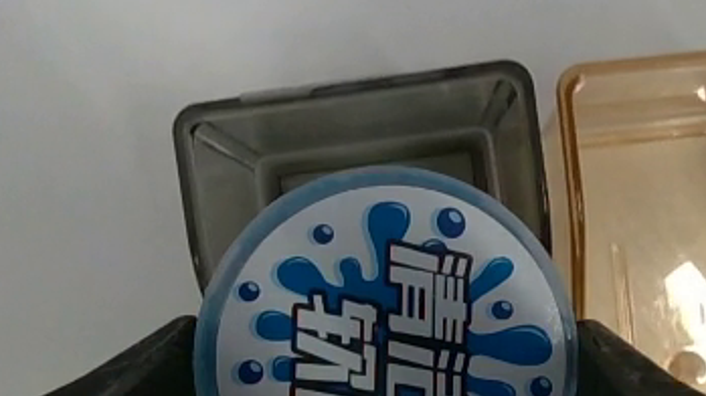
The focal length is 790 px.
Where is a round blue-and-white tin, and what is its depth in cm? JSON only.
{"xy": [385, 340], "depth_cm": 12.5}
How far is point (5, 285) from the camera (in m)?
0.237
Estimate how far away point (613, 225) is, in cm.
23.2
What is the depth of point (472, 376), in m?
0.126
